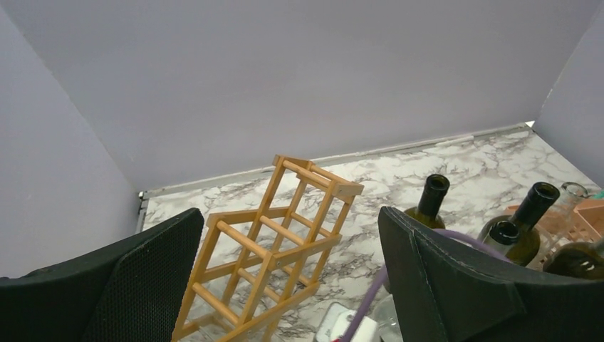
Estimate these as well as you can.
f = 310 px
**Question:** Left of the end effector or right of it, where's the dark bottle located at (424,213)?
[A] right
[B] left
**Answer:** A

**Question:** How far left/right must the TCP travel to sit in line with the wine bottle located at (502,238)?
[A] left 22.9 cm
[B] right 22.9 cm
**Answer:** B

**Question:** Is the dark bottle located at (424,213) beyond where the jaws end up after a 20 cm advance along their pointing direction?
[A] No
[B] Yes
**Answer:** A

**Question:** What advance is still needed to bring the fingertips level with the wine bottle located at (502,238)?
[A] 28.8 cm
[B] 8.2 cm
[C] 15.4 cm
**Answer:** B

